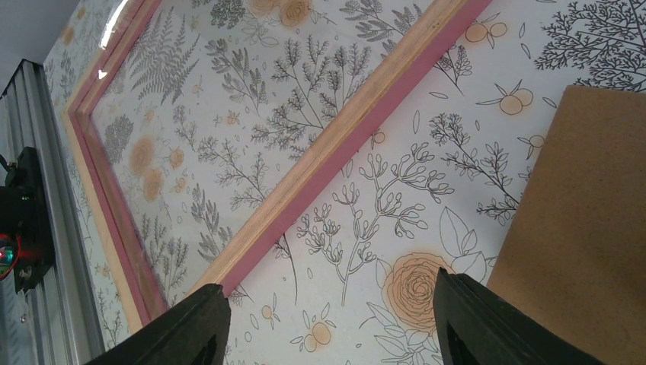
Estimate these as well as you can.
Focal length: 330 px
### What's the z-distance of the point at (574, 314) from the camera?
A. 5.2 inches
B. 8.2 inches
A.

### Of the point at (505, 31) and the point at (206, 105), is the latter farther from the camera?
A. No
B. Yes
B.

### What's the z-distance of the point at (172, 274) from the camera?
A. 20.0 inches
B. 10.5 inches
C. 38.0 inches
B.

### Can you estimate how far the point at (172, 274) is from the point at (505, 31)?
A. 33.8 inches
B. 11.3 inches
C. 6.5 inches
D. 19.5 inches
B.

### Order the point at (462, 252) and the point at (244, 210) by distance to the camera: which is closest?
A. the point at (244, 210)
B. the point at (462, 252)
B.

